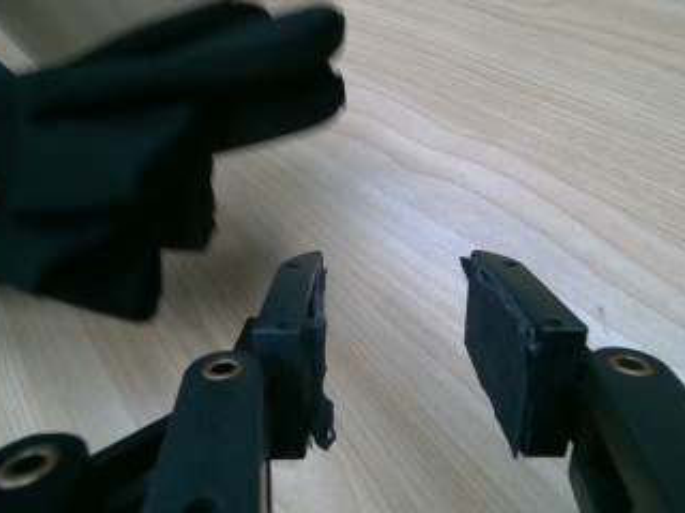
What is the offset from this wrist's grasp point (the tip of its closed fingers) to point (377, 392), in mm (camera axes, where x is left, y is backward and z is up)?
(1, -39, -36)

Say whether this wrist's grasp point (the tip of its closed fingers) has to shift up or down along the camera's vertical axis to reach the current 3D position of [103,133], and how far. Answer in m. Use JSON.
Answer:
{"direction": "up", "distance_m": 0.040}

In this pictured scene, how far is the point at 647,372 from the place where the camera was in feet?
0.214

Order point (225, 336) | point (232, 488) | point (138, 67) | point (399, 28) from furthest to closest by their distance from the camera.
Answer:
1. point (399, 28)
2. point (225, 336)
3. point (138, 67)
4. point (232, 488)

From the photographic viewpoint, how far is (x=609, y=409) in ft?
0.200

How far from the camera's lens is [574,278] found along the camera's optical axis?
155 millimetres

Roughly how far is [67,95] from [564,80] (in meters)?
0.193

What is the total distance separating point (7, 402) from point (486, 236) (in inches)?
7.75

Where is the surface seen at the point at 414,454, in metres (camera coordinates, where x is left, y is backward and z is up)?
(-0.022, -0.138, -0.059)

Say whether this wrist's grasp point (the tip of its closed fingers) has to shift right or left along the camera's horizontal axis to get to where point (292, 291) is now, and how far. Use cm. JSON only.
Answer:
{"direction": "left", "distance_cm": 2.2}

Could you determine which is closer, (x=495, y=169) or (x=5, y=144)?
(x=5, y=144)

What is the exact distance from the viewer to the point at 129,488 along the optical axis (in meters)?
0.062

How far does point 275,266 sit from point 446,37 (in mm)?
153

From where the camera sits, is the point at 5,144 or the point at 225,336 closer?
the point at 5,144

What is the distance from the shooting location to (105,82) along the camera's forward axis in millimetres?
114

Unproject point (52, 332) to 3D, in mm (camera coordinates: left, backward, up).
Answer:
(122, -198, -32)

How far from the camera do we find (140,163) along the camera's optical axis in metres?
0.118

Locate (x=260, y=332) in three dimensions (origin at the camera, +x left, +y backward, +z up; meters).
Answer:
(0.013, -0.074, -0.012)

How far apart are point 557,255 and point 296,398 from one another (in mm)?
122

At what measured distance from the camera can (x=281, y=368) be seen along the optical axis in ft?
0.244

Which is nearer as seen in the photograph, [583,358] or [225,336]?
[583,358]

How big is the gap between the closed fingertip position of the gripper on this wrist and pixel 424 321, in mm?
52

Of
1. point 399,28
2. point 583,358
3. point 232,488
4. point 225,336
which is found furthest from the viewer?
point 399,28

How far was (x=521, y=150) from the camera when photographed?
0.189 meters

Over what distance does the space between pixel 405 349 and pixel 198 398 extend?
0.102 metres

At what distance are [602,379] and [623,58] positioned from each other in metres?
0.197

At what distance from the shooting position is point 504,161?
18.9 centimetres
